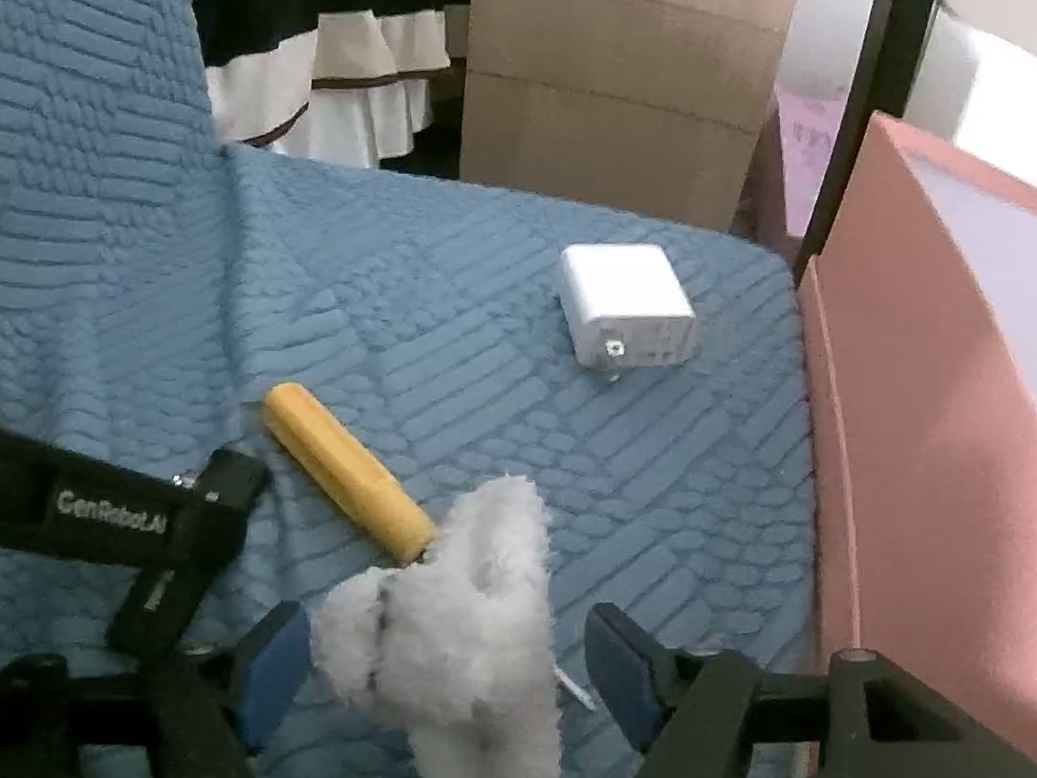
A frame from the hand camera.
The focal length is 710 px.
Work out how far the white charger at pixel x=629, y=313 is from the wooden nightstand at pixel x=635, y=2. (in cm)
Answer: ~68 centimeters
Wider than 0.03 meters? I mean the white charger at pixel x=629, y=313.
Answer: yes
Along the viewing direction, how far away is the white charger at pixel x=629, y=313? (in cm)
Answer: 28 centimeters.
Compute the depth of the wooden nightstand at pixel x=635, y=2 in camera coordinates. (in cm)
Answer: 72 centimeters from the camera.
